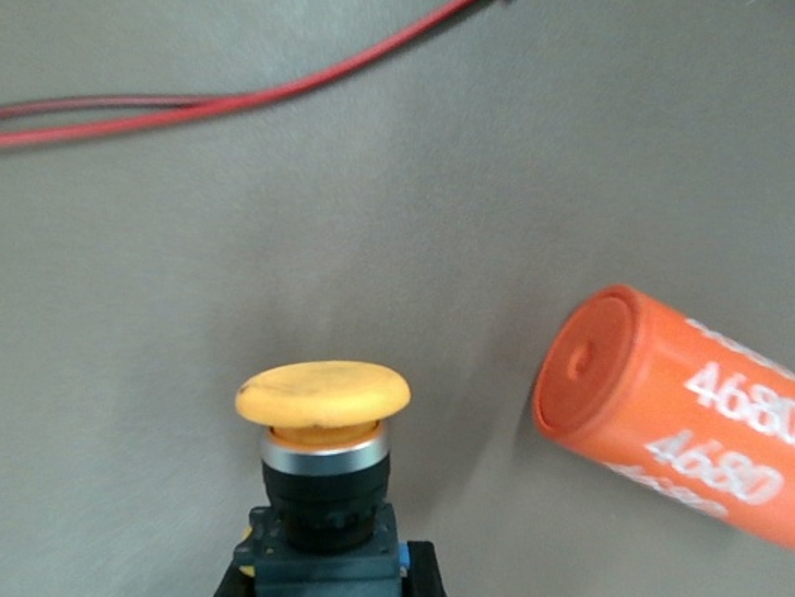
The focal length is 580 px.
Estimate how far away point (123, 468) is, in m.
0.175
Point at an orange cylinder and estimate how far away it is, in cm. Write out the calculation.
Position in the image: (645, 391)
Opposite edges: (673, 497), (747, 349)
Size in the image = sqrt((747 - 673)^2 + (497 - 349)^2) = 165 px
Physical size: about 4.2 cm
Distance from the camera = focal length * physical size / size in the image = 580 * 4.2 / 165 = 14.8 cm
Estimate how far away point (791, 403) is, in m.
0.141
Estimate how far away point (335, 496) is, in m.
0.121
